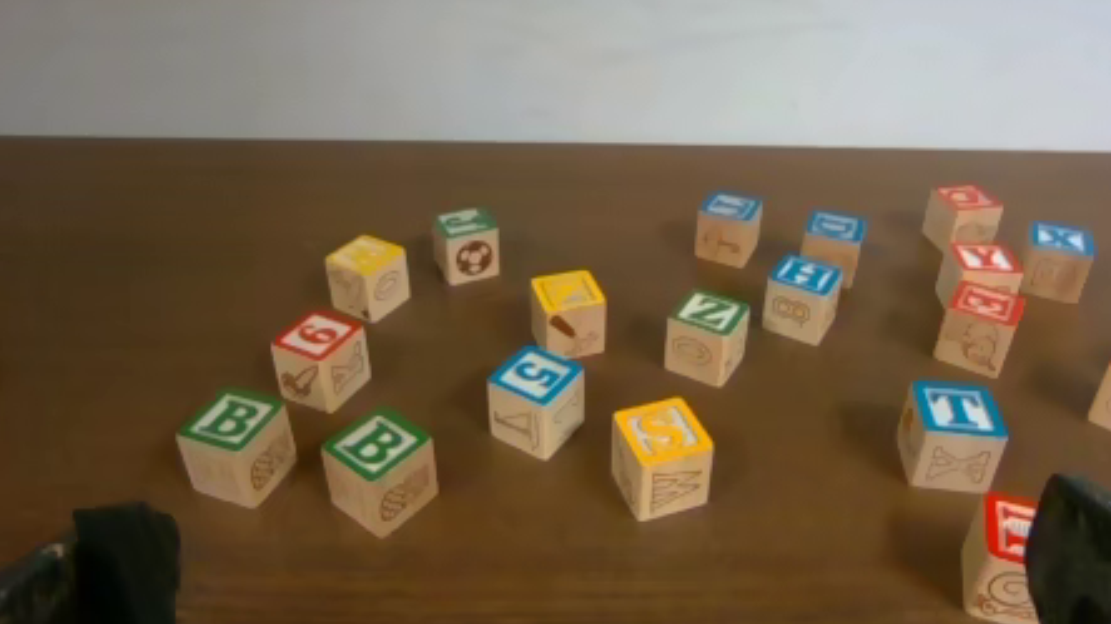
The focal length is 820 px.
From the camera's view, is the claim 'the block located at (663, 449) is not right of the cube located at (379, 459)' mistaken?
Yes

From this camera angle, which side of the block located at (663, 449) should you search to find the cube located at (379, 459): right or left?
Left

